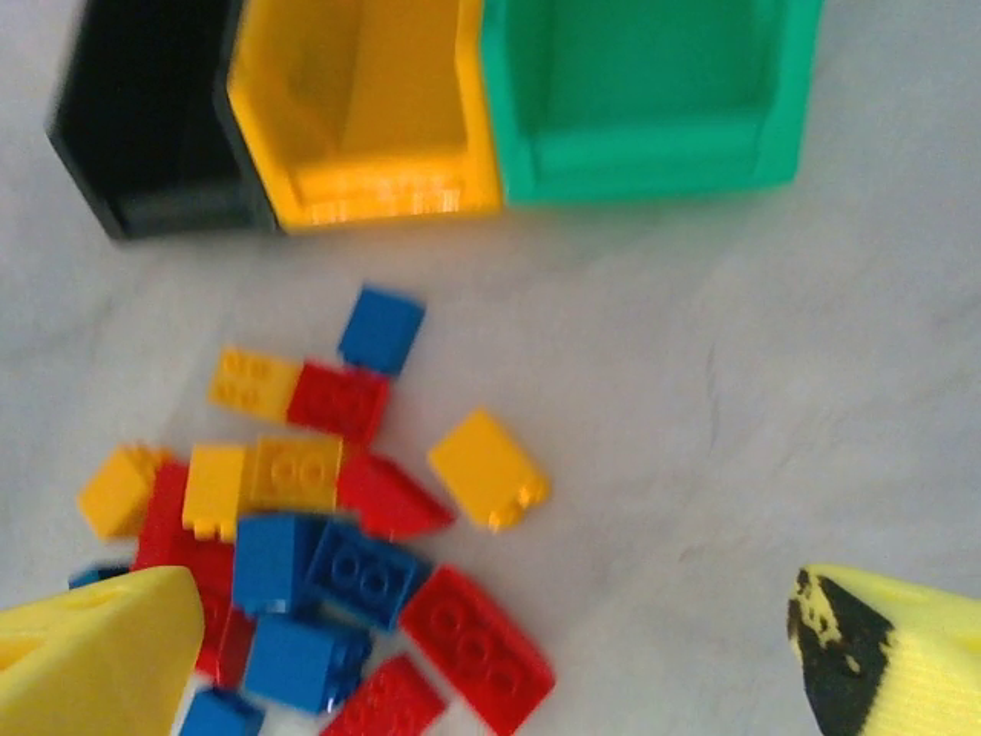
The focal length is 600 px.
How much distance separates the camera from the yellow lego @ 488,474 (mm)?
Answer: 246 millimeters
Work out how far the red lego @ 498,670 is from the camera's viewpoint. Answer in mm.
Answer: 237 millimeters
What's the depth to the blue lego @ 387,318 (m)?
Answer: 0.297 meters
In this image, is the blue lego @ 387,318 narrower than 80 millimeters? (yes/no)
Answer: yes
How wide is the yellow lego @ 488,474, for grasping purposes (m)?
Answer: 0.045 meters
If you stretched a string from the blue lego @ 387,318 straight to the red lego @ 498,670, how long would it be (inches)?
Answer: 6.5 inches
